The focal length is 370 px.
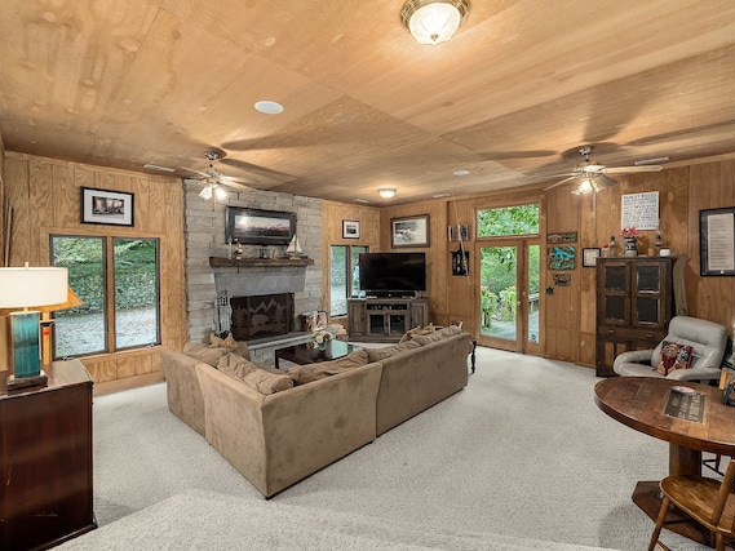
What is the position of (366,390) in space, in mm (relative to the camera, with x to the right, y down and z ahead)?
(-8, 949, 3033)

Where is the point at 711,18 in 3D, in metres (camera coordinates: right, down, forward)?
(1.70, -1.27, 1.80)

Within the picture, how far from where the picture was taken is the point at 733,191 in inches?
165

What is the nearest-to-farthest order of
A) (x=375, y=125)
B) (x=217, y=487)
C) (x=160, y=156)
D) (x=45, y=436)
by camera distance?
1. (x=45, y=436)
2. (x=217, y=487)
3. (x=375, y=125)
4. (x=160, y=156)

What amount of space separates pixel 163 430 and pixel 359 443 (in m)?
1.89

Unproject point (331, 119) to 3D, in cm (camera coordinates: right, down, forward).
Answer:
(-30, -130, 304)

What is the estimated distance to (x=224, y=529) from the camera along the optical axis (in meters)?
2.01

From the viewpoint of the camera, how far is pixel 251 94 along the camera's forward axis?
2581 mm

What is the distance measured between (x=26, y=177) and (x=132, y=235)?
44.7 inches

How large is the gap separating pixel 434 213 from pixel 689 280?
4029mm

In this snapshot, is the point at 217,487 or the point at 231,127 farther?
the point at 231,127

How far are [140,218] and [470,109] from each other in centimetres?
425

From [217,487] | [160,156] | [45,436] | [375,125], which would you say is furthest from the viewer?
[160,156]

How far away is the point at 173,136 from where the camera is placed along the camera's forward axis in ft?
11.2

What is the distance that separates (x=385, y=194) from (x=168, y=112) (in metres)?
3.58

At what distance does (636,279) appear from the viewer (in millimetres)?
4624

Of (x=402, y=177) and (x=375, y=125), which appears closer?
(x=375, y=125)

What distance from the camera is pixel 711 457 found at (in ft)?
9.72

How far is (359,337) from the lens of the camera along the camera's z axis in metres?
7.17

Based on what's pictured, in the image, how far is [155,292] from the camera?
4.97 metres

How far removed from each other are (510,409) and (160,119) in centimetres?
430

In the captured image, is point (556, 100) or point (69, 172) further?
point (69, 172)

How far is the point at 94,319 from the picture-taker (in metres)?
4.55
